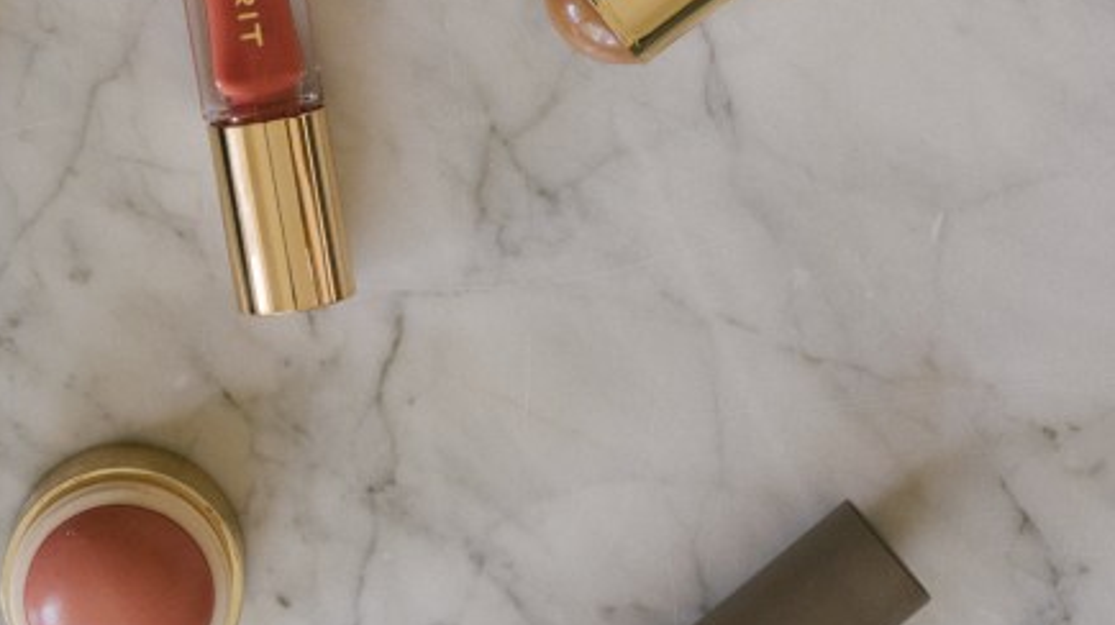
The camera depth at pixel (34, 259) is 38.3 centimetres.
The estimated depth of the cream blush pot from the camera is 36.3 centimetres.
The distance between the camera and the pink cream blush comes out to 36.2 centimetres.
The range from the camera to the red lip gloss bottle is 36.2 centimetres.
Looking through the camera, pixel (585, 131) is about 37.9 centimetres away.
